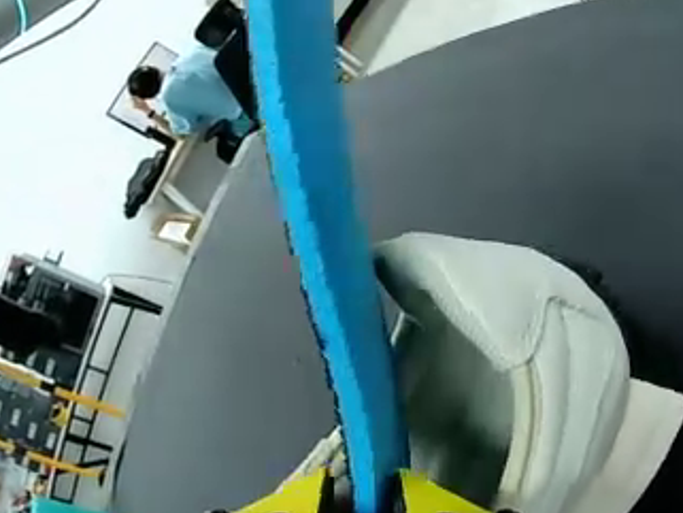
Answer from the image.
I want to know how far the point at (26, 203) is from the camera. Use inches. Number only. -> 93.9
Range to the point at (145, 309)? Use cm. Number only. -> 274.7
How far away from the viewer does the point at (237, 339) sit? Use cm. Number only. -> 47.7
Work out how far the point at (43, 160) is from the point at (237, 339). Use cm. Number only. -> 277.6
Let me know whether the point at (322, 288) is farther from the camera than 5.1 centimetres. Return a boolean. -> True
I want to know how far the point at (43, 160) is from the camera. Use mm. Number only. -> 2426
